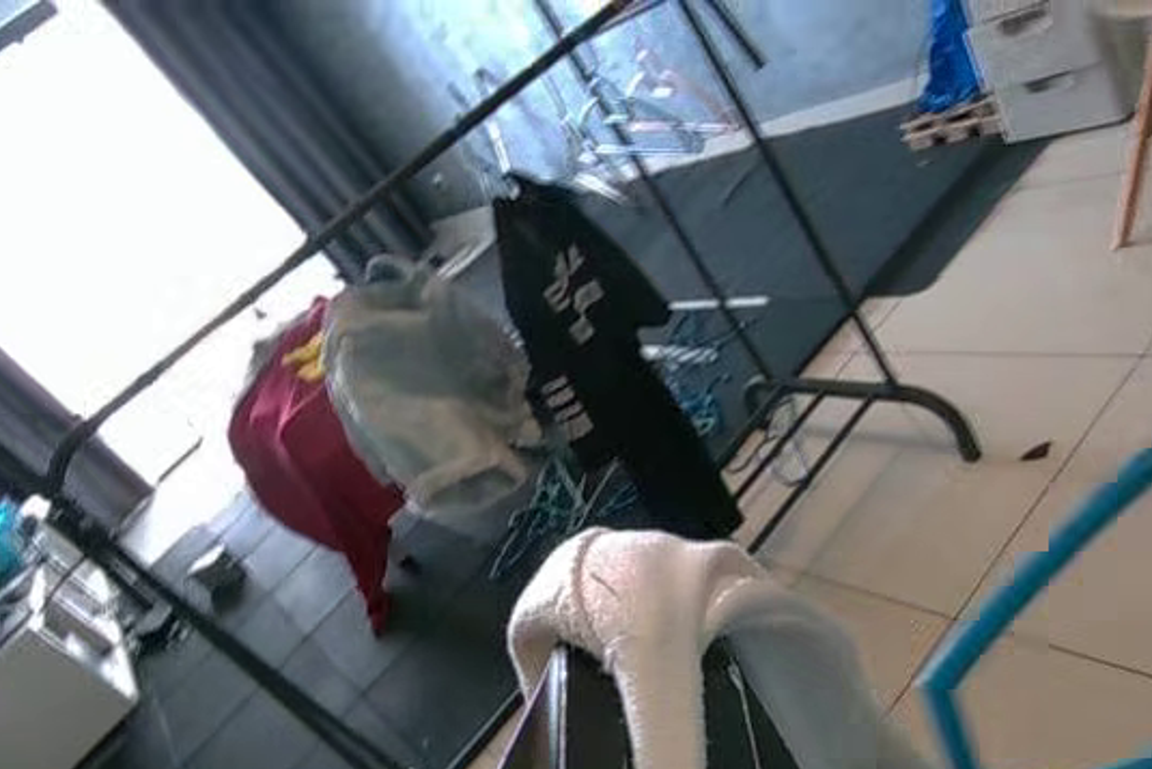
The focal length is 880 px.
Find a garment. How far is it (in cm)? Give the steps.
Location: (425, 371)
Edges: (338, 297), (525, 484)
Apparent size = sqrt((525 - 338)^2 + (484 - 297)^2) = 264 px
True size: about 30.0 cm
Distance from the camera = focal length * true size / apparent size = 880 * 30.0 / 264 = 100.0 cm
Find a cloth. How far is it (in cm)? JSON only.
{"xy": [640, 597], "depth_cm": 9.1}
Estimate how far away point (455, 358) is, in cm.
107.3
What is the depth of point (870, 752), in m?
0.115
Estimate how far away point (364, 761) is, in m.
1.008
